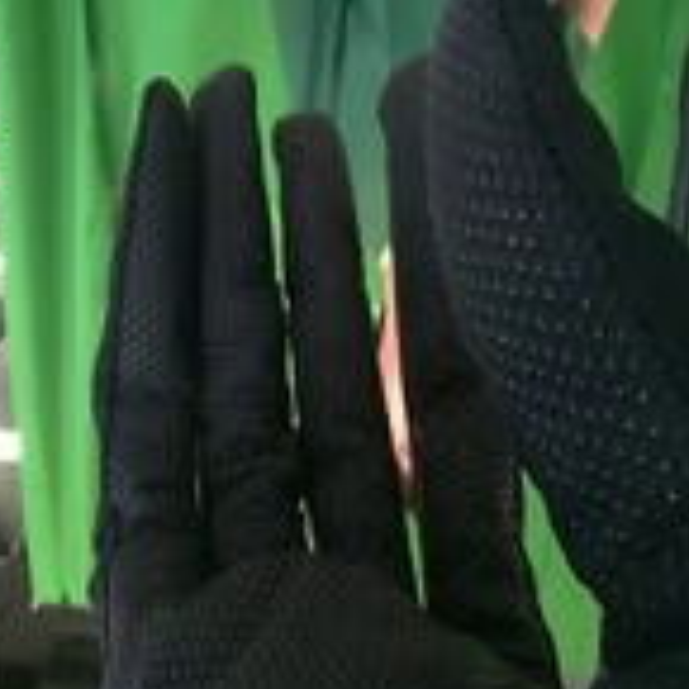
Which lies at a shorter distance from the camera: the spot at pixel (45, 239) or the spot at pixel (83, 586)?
the spot at pixel (45, 239)
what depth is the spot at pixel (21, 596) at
approximately 3.20 meters
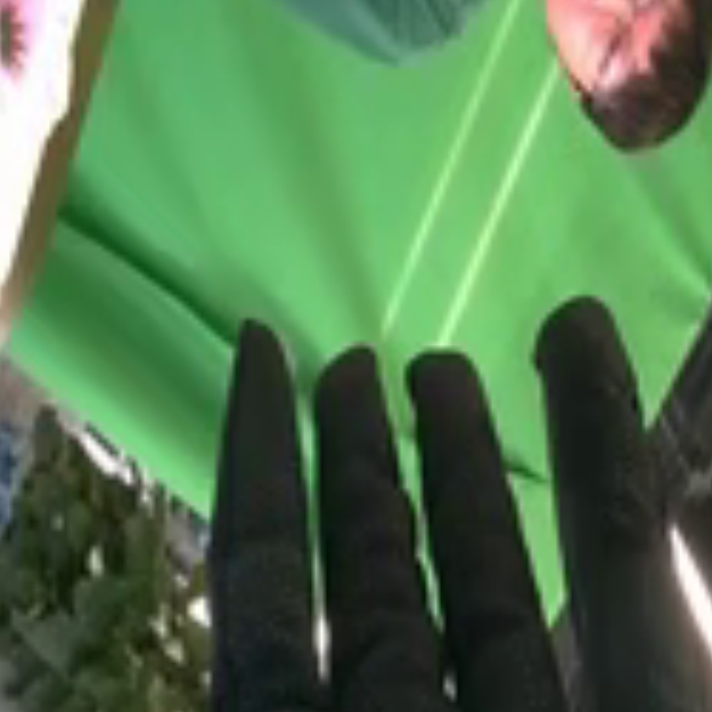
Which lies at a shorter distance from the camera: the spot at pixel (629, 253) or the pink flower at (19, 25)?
the pink flower at (19, 25)
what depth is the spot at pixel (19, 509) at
approximately 2.98 meters
